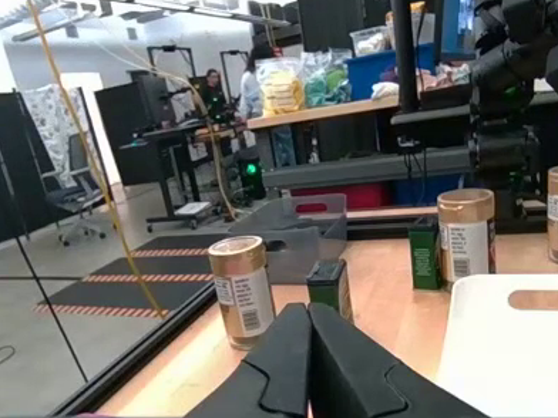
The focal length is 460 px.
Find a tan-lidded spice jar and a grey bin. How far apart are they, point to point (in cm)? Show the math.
Tan-lidded spice jar: pixel (466, 205), depth ~ 48.6 cm
Grey bin: pixel (295, 240), depth ~ 61.6 cm
Gap across the image ~ 17.5 cm
Depth gap = 61.6 - 48.6 = 13.0 cm
Distance = sqrt(gap across the image**2 + depth gap**2) = sqrt(17.5**2 + 13.0**2) = 21.8 cm
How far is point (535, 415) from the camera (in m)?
0.320
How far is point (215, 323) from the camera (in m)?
0.565
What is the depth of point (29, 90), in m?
5.297
